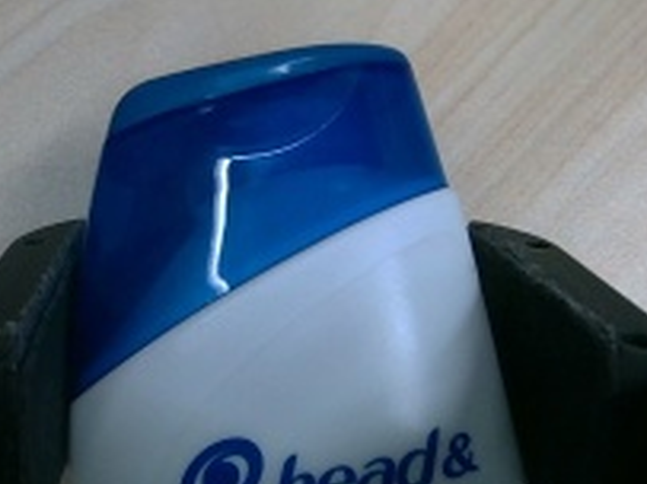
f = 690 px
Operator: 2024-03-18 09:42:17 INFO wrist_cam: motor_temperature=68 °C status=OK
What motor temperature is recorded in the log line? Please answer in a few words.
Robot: 68 °C
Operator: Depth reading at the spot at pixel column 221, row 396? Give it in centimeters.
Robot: 7.0
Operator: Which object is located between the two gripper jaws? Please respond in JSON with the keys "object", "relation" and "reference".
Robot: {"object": "bottle", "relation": "between", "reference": "gripper jaws"}
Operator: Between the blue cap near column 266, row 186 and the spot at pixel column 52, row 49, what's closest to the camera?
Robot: blue cap near column 266, row 186
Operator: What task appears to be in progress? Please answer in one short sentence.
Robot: The gripper appears to be grasping or holding a bottle.
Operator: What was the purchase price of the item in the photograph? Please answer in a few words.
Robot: The photograph cannot show that.
